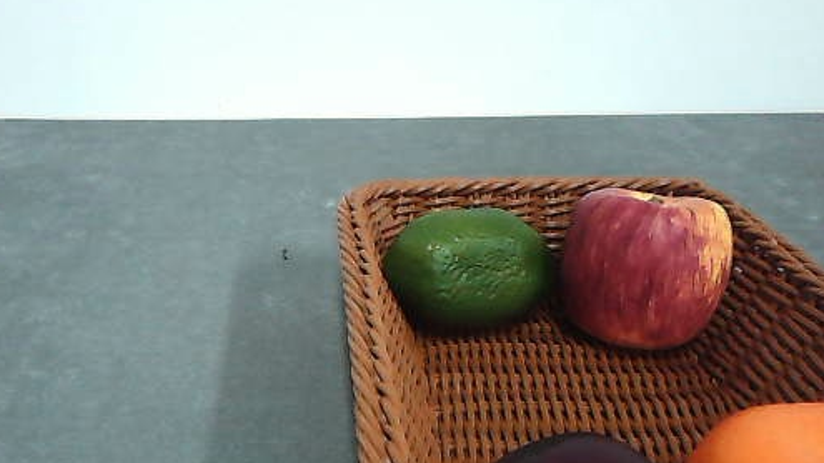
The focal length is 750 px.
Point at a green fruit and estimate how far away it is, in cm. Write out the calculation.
Position in the image: (461, 268)
Edges: (467, 209), (467, 327)
Span in pixels = 327 - 209 = 118 px
Actual span ~ 5.6 cm
Distance = focal length * actual span / span in pixels = 750 * 5.6 / 118 = 35.6 cm
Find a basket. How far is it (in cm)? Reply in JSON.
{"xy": [443, 403], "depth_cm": 32.4}
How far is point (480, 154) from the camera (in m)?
0.636
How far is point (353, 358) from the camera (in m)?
0.261
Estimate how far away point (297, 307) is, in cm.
41.8
